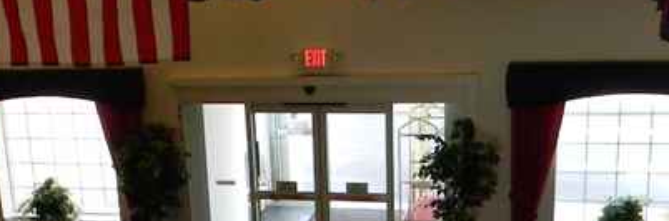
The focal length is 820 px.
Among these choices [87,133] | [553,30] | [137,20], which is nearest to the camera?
[137,20]

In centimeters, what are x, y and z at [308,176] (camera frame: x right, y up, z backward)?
(-29, -74, -908)

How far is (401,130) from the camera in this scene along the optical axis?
8.87 meters

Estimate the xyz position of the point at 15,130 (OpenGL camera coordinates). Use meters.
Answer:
(-3.92, -0.25, -9.73)

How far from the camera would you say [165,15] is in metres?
5.05

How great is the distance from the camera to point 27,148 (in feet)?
32.0

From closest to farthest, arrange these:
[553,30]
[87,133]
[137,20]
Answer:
1. [137,20]
2. [553,30]
3. [87,133]

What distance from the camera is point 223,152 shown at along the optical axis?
946 centimetres

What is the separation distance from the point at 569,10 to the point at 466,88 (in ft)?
4.02

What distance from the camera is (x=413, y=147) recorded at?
8989 mm

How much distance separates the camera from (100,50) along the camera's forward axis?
16.7 ft

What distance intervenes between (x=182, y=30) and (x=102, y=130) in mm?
4492

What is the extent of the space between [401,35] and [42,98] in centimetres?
437

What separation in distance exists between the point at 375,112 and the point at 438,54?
890 millimetres

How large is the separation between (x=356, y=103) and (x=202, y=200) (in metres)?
2.15

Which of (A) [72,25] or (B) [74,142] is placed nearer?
(A) [72,25]

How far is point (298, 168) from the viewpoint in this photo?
9103 mm

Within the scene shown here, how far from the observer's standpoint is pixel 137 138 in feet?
28.5

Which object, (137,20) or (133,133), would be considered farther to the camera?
(133,133)

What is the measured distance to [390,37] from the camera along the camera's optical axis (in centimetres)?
841

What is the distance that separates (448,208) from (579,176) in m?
1.51

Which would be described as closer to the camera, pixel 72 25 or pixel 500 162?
pixel 72 25

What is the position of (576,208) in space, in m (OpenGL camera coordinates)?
(2.53, -1.03, -8.84)
